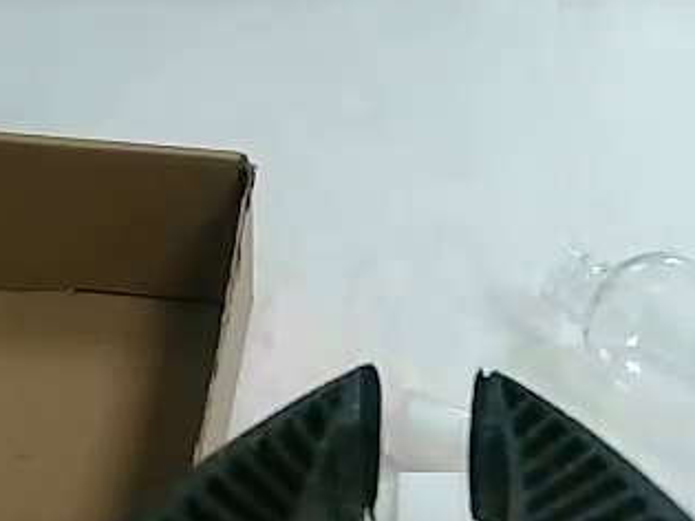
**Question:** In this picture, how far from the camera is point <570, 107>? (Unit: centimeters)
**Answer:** 38.5

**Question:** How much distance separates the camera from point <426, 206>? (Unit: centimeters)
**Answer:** 33.5

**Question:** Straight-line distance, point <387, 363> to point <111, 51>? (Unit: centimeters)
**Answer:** 18.2

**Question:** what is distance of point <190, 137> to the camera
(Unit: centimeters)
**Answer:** 35.2

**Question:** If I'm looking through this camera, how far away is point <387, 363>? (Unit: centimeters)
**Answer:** 28.1

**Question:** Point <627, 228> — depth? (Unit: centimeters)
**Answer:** 33.3

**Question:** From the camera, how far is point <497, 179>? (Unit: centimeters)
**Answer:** 34.8

